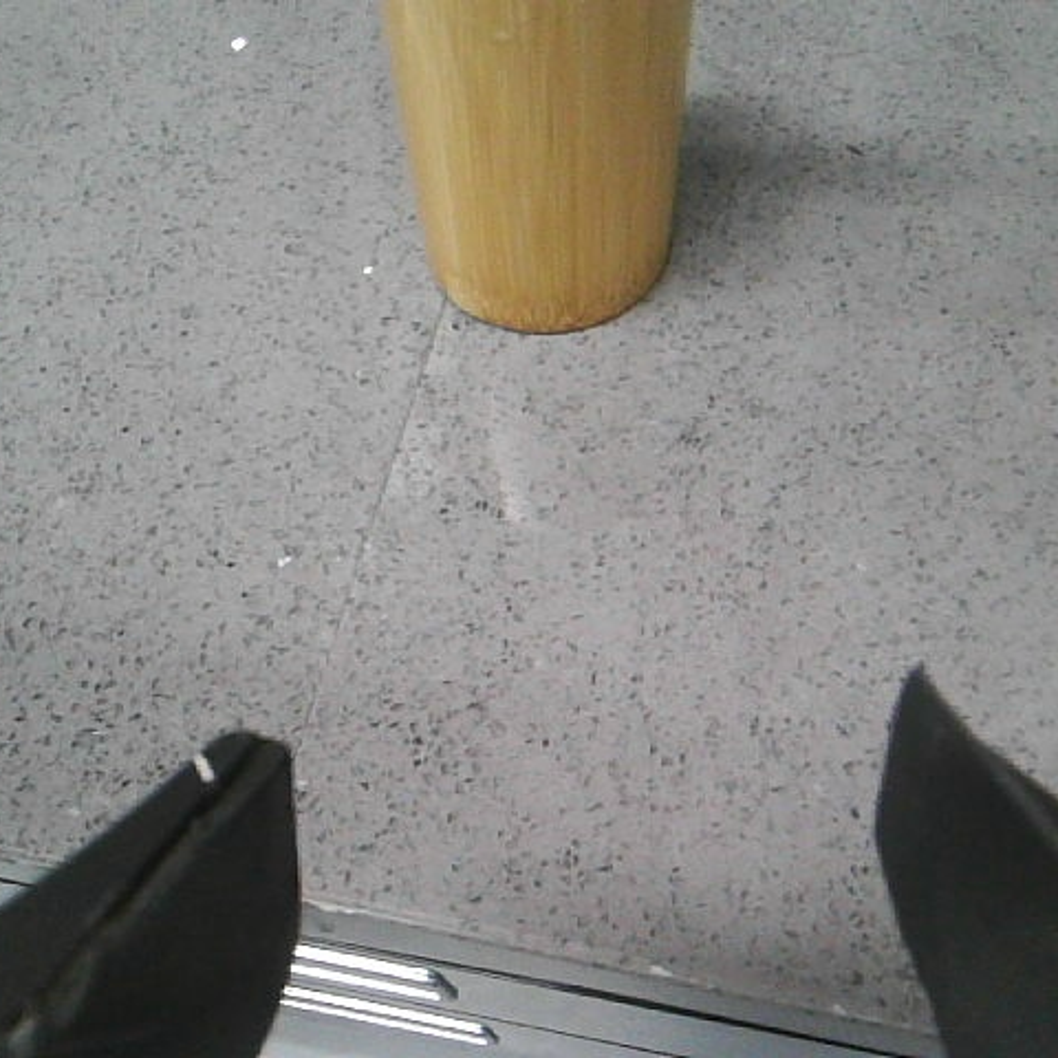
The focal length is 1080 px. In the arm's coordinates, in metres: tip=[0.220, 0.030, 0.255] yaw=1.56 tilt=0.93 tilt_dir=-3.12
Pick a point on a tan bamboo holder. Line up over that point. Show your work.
Tan bamboo holder: at (538, 104)
Going straight down, the gripper lands at: (617, 1013)
Error right in the image ~ -0.010 m
Error up in the image ~ 0.190 m
Image right, in the arm's axes = (cos(yaw), sin(yaw)) = (cos(1.56), sin(1.56)) = (0.011, 1.000)
Image up, in the arm's axes = (-sin(yaw), cos(yaw)) = (-1.000, 0.011)
Move = error right * image right + error up * image up = -0.010 * (0.011, 1.000) + 0.190 * (-1.000, 0.011) = (-0.190, -0.008) m
Goal = tip + move = (0.220, 0.030) + (-0.190, -0.008) = (0.030, 0.022) m
Length of the move = sqrt((-0.190)**2 + (-0.008)**2) = 0.190 m
Lined up before the move (within 0.02 m)? 0.190 >= 0.02, so no
